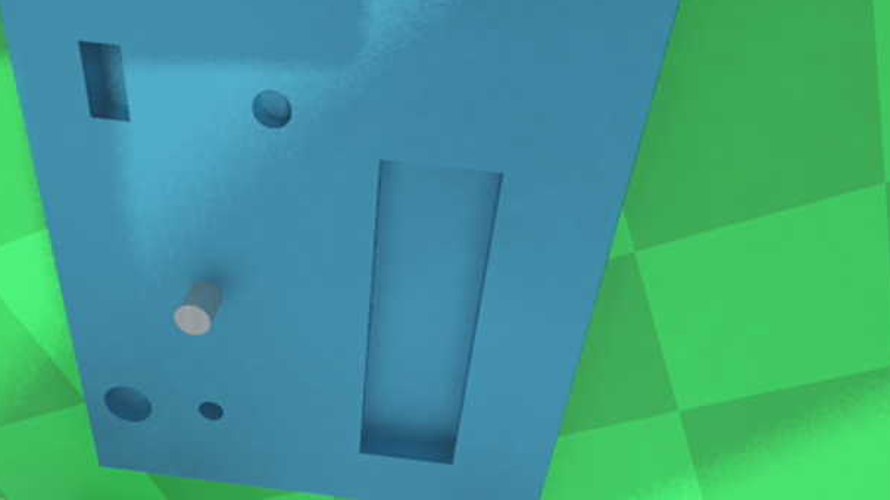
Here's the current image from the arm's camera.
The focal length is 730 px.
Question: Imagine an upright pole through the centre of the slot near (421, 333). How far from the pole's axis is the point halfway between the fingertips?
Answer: Approx. 1cm.

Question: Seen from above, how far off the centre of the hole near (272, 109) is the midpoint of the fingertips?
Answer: Approx. 7cm.

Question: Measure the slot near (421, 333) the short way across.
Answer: Approx. 2cm.

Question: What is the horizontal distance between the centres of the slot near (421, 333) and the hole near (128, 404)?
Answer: Approx. 8cm.

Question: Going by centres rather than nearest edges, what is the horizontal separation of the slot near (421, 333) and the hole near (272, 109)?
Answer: Approx. 6cm.

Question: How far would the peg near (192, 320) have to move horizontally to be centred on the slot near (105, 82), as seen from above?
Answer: Approx. 5cm.

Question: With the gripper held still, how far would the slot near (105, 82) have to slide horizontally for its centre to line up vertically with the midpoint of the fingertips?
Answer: Approx. 9cm.

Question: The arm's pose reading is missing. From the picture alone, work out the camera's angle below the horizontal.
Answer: Approx. 59°.

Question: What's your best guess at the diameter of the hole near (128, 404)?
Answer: Approx. 1cm.

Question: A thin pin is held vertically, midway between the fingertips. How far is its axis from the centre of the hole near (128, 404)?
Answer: Approx. 8cm.

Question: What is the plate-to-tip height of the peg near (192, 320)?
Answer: Approx. 1cm.

